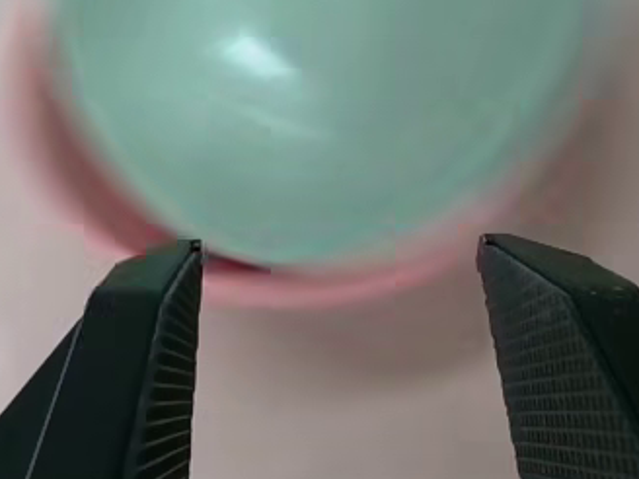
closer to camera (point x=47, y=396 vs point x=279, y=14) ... point x=47, y=396
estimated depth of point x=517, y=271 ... 0.090 m
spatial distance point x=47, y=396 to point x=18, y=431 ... 0.004 m
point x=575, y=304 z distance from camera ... 0.077 m
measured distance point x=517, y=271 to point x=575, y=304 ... 0.013 m
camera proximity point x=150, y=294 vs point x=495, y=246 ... point x=150, y=294
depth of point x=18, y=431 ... 0.064 m
